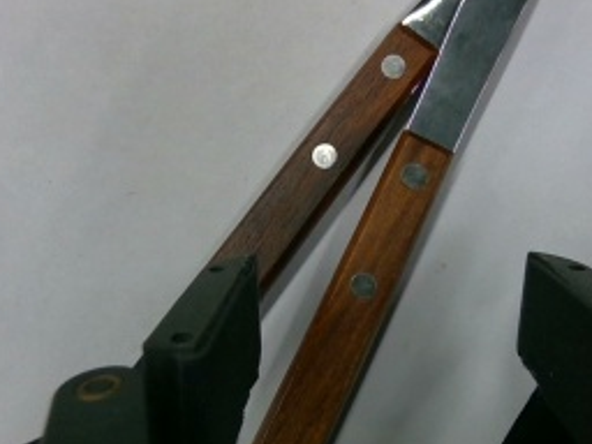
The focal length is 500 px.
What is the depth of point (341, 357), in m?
0.12
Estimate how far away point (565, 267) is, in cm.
8.9
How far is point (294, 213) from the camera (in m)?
0.12
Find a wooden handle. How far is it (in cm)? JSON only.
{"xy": [320, 385], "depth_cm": 12.1}
